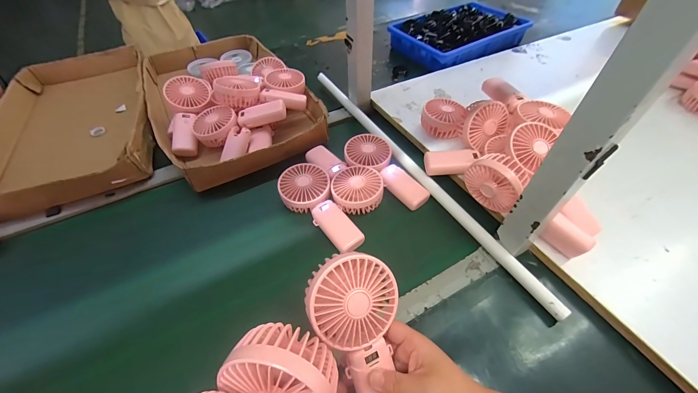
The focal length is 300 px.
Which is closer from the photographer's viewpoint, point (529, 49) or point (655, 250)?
point (655, 250)

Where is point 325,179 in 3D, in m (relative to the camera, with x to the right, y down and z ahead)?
(-0.041, -0.029, 0.511)

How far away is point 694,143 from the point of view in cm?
59.0

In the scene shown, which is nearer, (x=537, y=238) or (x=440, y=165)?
(x=537, y=238)

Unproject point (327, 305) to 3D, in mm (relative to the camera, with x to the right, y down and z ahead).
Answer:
(-20, 99, 268)

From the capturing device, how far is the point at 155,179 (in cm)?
56.5

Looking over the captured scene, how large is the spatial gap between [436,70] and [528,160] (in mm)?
445

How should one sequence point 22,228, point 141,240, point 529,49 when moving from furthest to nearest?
point 529,49
point 141,240
point 22,228

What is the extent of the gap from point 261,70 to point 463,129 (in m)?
0.485

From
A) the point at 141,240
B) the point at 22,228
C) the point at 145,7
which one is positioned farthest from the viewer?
the point at 145,7

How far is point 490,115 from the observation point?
51.2 centimetres

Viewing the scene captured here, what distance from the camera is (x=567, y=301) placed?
1.312 ft

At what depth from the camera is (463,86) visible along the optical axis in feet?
2.295

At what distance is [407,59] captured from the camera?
833mm

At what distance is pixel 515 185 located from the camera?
1.315 ft

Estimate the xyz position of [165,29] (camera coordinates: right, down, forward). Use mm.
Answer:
(-914, -833, 1476)

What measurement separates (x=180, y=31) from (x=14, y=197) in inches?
53.22

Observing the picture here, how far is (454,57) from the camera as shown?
75.4 centimetres

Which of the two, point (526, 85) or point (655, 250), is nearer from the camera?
point (655, 250)

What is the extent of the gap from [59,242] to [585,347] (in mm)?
811

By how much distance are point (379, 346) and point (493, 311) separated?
7.27 inches

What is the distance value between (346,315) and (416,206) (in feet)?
0.889

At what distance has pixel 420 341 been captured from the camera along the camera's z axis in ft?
0.981
